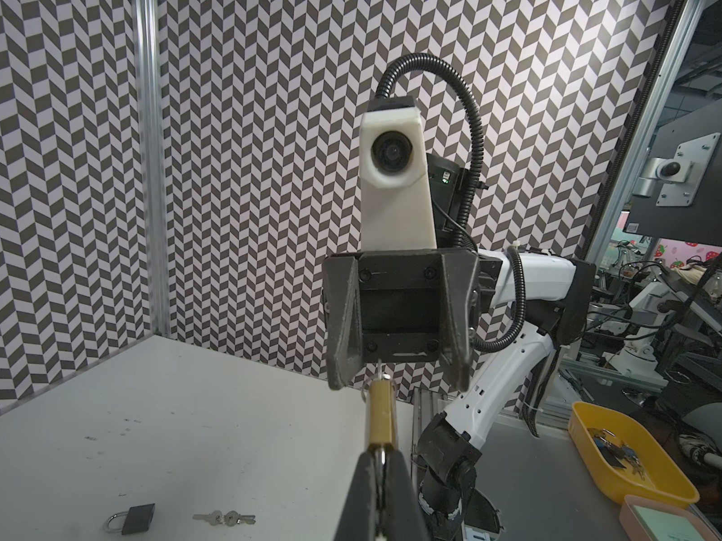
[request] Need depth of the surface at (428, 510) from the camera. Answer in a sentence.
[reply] The distance between the lens and the surface at (428, 510) is 45.3 cm.
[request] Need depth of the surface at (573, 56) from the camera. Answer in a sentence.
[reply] The distance between the lens and the surface at (573, 56) is 58.8 cm.
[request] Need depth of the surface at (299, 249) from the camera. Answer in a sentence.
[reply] The distance between the lens and the surface at (299, 249) is 76.7 cm.
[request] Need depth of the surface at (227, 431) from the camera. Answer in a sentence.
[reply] The distance between the lens and the surface at (227, 431) is 54.9 cm.
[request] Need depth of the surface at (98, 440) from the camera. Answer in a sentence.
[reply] The distance between the lens and the surface at (98, 440) is 49.7 cm.
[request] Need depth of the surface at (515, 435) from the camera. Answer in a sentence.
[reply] The distance between the lens and the surface at (515, 435) is 66.5 cm.
